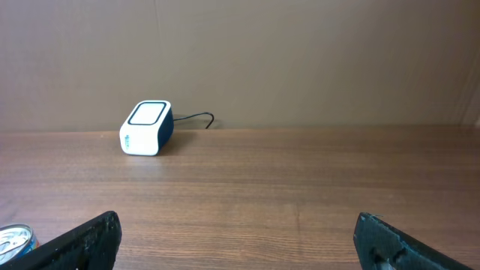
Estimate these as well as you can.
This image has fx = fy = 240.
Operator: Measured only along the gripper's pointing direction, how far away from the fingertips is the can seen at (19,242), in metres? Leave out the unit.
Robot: 0.135
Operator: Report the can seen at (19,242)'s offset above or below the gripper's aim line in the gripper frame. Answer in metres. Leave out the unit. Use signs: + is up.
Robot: -0.166
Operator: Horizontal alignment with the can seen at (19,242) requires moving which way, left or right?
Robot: left
